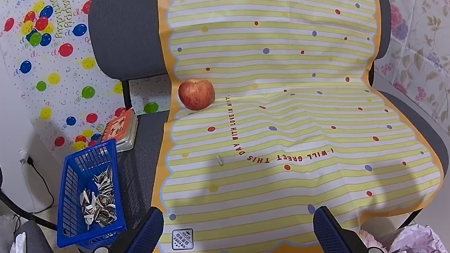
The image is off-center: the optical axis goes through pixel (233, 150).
What translation vector, in cm, points from the camera to the small booklet? Axes: x forward, y right, z up. -> (38.4, -24.7, 5.4)
Give the position of the single sunflower seed shell in the camera frame (x forward, y right, z up), in cm. -> (33.3, -2.8, -0.9)
I need the 3D location of the red apple in the camera's coordinate frame (x forward, y right, z up). What is it in cm? -> (42.0, -8.6, 12.7)
